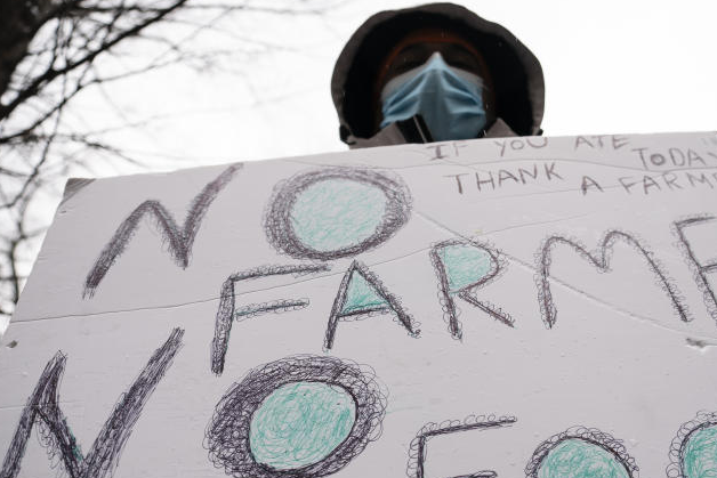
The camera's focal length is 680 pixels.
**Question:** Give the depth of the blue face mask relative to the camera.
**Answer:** The camera is 89.6 centimeters from the blue face mask.

